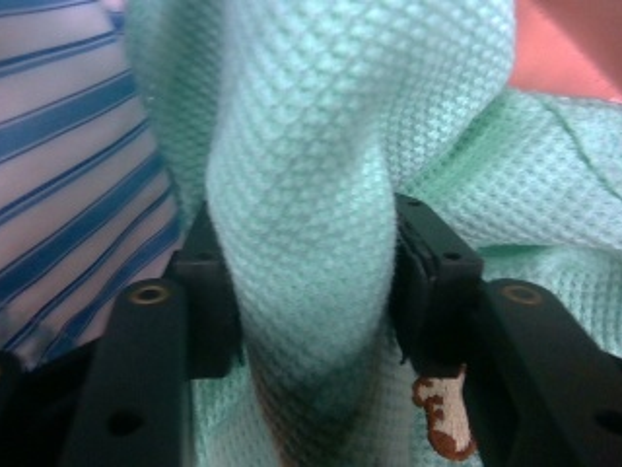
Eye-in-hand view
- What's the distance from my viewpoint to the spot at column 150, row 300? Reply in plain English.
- The depth is 2.8 in.
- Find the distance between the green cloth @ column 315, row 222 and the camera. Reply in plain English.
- I'd estimate 2.9 in.
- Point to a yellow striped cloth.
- I don't see any yellow striped cloth in this image.
